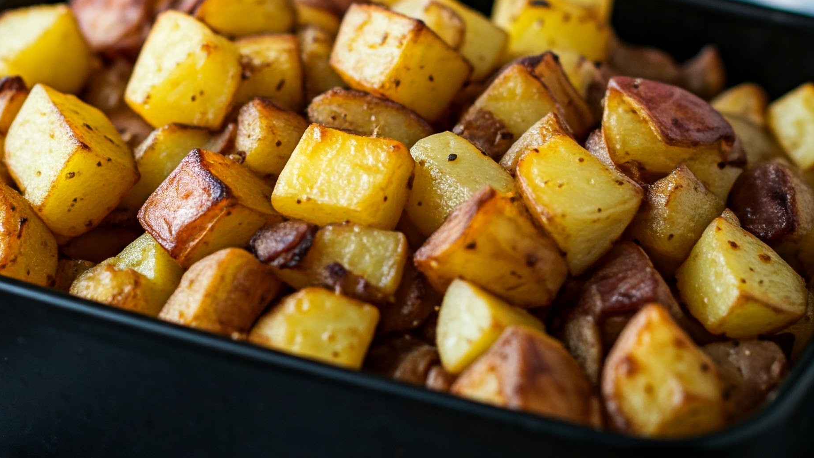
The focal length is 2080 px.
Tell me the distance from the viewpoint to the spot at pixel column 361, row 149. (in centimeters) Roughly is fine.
39 cm
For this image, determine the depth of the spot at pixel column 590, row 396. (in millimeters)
358 mm
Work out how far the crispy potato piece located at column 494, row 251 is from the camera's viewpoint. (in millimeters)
372 mm
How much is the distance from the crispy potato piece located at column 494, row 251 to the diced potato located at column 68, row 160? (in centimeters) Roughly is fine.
9 cm
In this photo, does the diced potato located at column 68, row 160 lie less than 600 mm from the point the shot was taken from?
yes
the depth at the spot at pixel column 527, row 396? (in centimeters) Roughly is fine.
35 cm
